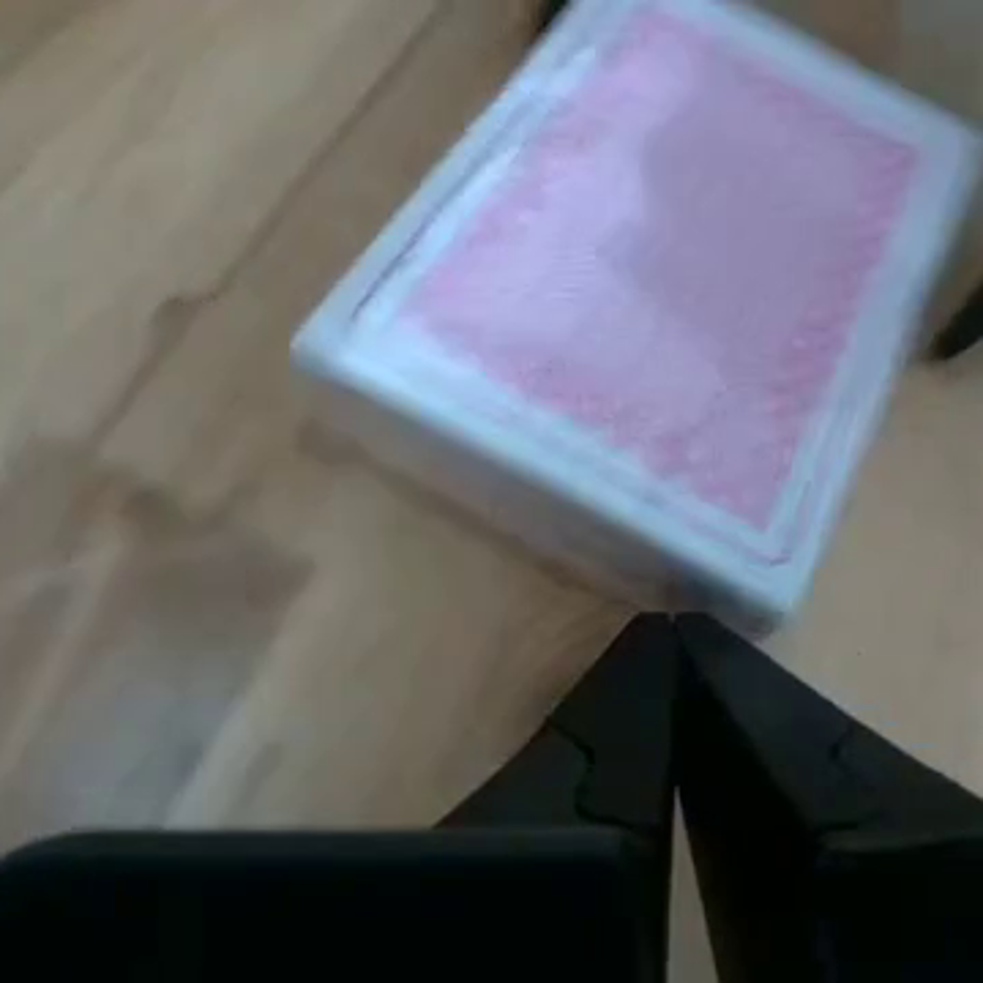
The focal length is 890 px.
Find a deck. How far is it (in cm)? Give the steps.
Pixel: (637, 288)
Edge pixels: (436, 164), (883, 411)
Size in the image = √((883 - 436)² + (411 - 164)²) = 511 px
True size ≈ 6.6 cm
Depth = focal length · true size / size in the image = 890 · 6.6 / 511 = 11.5 cm
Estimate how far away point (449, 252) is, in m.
0.109
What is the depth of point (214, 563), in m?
0.108
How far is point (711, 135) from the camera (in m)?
0.125
